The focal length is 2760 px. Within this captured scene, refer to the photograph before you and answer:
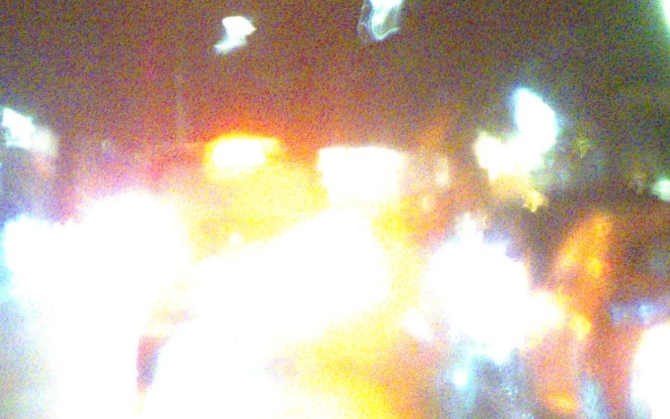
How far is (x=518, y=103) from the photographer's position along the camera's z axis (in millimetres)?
67825

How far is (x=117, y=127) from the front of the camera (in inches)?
2569

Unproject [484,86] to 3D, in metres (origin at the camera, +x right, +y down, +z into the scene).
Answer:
(3.68, -2.99, 67.86)

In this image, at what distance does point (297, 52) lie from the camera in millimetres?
77038

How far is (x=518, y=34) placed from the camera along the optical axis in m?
67.5

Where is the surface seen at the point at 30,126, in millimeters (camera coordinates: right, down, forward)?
(-7211, -1950, 65285)

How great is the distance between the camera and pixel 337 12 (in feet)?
252

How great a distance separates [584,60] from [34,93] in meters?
21.1

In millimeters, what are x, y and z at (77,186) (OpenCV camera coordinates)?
(-7299, -644, 78394)

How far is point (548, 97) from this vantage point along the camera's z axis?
67620 mm

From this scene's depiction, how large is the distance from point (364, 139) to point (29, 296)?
91.7 ft

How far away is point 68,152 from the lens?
6534cm

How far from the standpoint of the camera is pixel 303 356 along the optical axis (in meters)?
23.0

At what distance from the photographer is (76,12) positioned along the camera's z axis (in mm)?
78470
